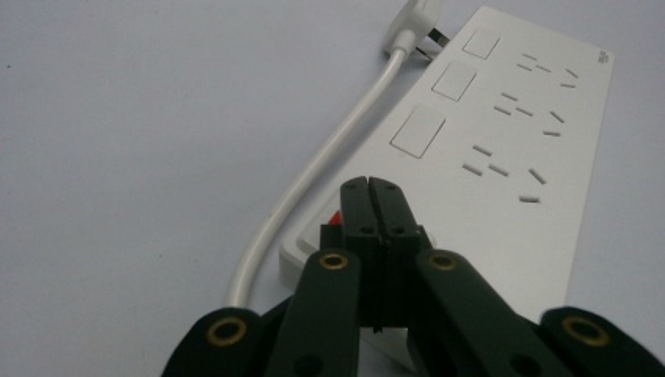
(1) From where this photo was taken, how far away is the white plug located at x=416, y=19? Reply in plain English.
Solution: Roughly 19 centimeters from the viewpoint.
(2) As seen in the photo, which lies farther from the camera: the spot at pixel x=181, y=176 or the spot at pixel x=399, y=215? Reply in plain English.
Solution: The spot at pixel x=181, y=176 is more distant.
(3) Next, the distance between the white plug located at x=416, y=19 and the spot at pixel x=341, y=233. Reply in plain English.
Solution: Roughly 15 centimeters.
